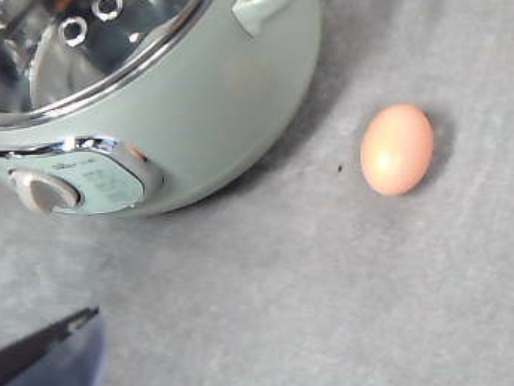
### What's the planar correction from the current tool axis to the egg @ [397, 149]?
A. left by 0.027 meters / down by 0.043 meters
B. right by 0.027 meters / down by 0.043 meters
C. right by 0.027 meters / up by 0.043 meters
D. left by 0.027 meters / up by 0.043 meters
B

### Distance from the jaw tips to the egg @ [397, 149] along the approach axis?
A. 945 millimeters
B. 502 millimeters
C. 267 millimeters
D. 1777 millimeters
C

